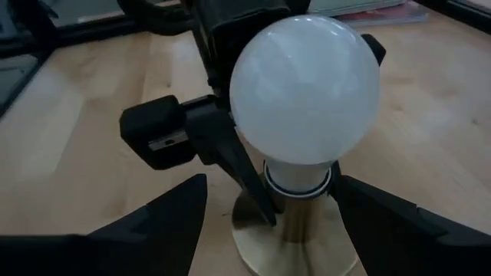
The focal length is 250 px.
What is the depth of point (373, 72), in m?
0.091
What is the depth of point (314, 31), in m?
0.090
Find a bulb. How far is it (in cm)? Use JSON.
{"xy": [305, 80], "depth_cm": 8.8}
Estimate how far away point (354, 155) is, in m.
0.239
